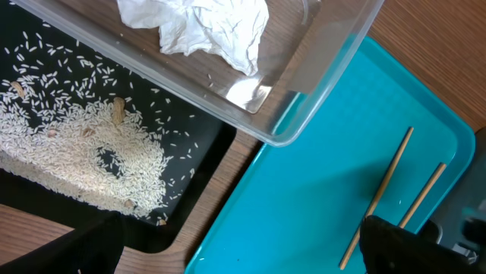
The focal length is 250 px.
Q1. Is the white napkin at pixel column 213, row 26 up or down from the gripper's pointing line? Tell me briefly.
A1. Move up.

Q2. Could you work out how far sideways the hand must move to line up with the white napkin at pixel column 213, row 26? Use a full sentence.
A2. The sideways correction needed to align the end effector with the white napkin at pixel column 213, row 26 is 3.2 centimetres left.

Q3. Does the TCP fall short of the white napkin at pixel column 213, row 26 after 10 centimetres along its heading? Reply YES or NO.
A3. YES

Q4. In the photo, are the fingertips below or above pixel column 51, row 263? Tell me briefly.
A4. In the photo, the fingertips are above pixel column 51, row 263.

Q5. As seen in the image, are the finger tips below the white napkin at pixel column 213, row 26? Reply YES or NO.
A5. YES.

